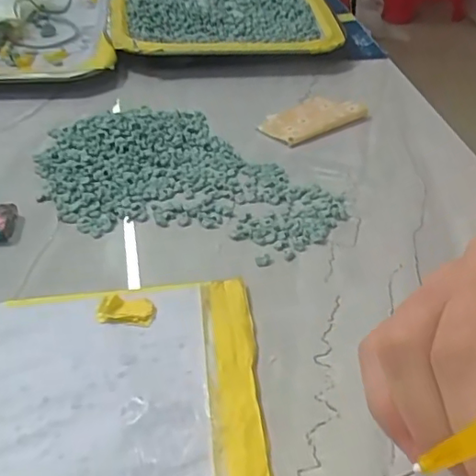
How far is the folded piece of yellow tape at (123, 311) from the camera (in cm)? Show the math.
Endpoints: (98, 307), (156, 311)
Actual size ~ 2.6 cm
Size in pixels = sqrt((156 - 98)**2 + (311 - 307)**2) = 58 px
Focal length ~ 580 px
Depth = focal length * actual size / size in pixels = 580 * 2.6 / 58 = 26.0 cm
